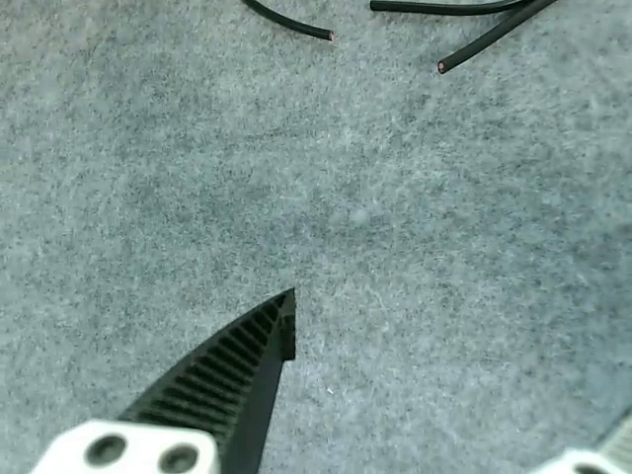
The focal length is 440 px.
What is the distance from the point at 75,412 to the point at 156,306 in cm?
7.2

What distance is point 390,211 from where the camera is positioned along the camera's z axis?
188 millimetres

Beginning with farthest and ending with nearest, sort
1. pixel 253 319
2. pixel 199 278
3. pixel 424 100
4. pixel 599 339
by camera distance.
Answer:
1. pixel 199 278
2. pixel 424 100
3. pixel 599 339
4. pixel 253 319

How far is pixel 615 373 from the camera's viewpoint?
165 millimetres

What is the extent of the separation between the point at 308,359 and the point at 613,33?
178 millimetres

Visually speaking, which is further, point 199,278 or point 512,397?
point 199,278

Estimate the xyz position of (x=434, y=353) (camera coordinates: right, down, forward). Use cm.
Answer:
(4.9, 4.7, 18.1)

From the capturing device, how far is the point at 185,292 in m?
0.214

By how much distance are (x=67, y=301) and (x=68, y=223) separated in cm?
4.1

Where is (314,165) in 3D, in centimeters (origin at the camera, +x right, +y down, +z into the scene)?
(0.0, -3.2, 19.9)

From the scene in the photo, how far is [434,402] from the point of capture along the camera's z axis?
0.181 m

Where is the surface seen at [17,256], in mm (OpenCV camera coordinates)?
(-162, 10, 243)

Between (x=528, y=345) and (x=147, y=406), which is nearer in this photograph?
(x=147, y=406)

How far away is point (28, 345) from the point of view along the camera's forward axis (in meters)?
0.239

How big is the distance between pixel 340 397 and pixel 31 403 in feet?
0.554

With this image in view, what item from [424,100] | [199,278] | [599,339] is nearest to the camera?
[599,339]

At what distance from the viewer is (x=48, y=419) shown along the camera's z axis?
0.233 meters

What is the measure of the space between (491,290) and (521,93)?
0.079m

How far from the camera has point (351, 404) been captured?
0.622 feet

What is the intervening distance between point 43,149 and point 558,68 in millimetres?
250

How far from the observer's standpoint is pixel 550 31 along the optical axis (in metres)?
0.175

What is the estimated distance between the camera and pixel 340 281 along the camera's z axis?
0.194 metres

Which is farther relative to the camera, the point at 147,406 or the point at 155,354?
the point at 155,354
